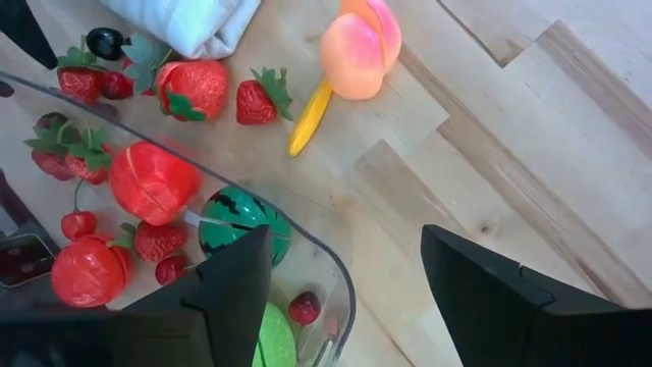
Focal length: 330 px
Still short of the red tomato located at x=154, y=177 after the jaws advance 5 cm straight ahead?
Yes.

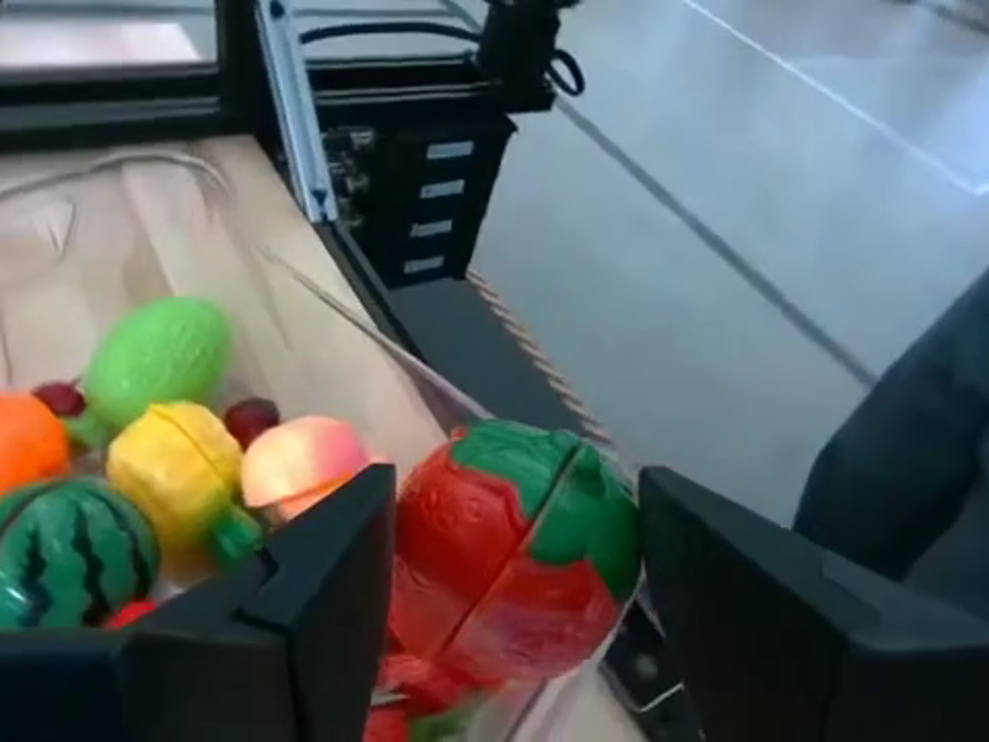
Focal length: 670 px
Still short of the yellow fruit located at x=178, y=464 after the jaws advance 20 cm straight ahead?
No.

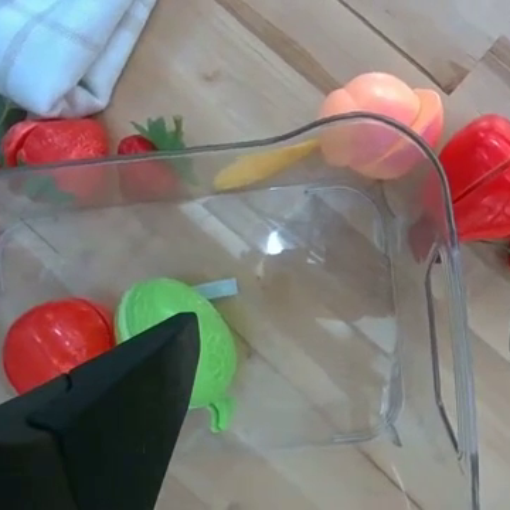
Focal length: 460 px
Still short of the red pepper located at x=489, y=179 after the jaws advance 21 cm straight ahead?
No.

